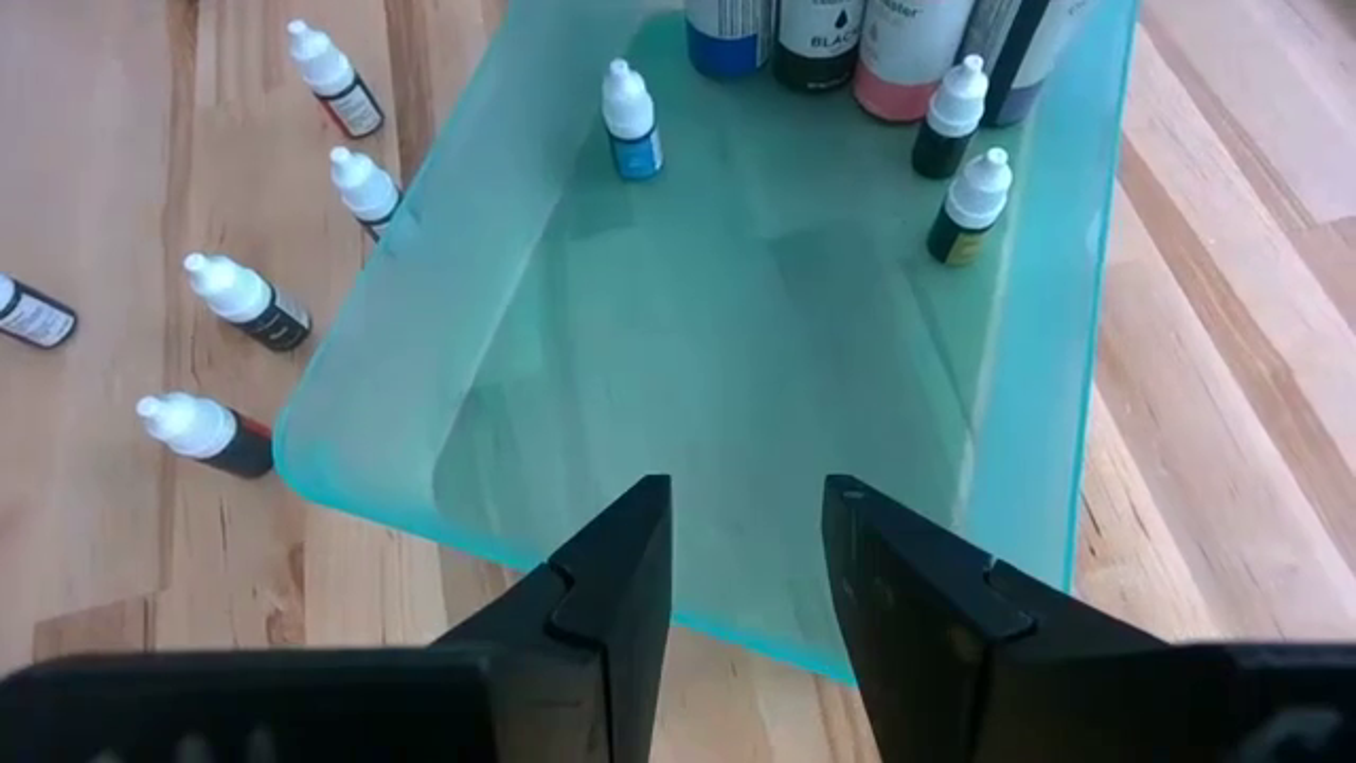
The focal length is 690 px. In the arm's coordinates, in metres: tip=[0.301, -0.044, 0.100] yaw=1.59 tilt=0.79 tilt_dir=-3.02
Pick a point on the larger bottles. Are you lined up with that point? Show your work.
Larger bottles: at (816, 32)
Spot straight below the gripper: (762, 597)
Gap right in the image ≈ 0.029 m
Gap up in the image ≈ 0.191 m
Image right, in the arm's axes = (cos(yaw), sin(yaw)) = (cos(1.59), sin(1.59)) = (-0.019, 1.000)
Image up, in the arm's axes = (-sin(yaw), cos(yaw)) = (-1.000, -0.019)
Move = gap right · image right + gap up · image up = 0.029 · (-0.019, 1.000) + 0.191 · (-1.000, -0.019) = (-0.192, 0.025) m
Target = tip + move = (0.301, -0.044) + (-0.192, 0.025) = (0.109, -0.019) m
Length of the move = √((-0.192)² + 0.025²) = 0.194 m
Lined up (within 0.02 m)? 0.194 ≥ 0.02, so no
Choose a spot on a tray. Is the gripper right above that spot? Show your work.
Tray: at (700, 318)
Spot straight below the gripper: (762, 597)
Gap right in the image ≈ -0.018 m
Gap up in the image ≈ 0.096 m
Image right, in the arm's axes = (cos(yaw), sin(yaw)) = (cos(1.59), sin(1.59)) = (-0.019, 1.000)
Image up, in the arm's axes = (-sin(yaw), cos(yaw)) = (-1.000, -0.019)
Move = gap right · image right + gap up · image up = -0.018 · (-0.019, 1.000) + 0.096 · (-1.000, -0.019) = (-0.096, -0.020) m
Target = tip + move = (0.301, -0.044) + (-0.096, -0.020) = (0.205, -0.064) m
Length of the move = √((-0.096)² + (-0.020)²) = 0.098 m
Lined up (within 0.02 m)? 0.098 ≥ 0.02, so no
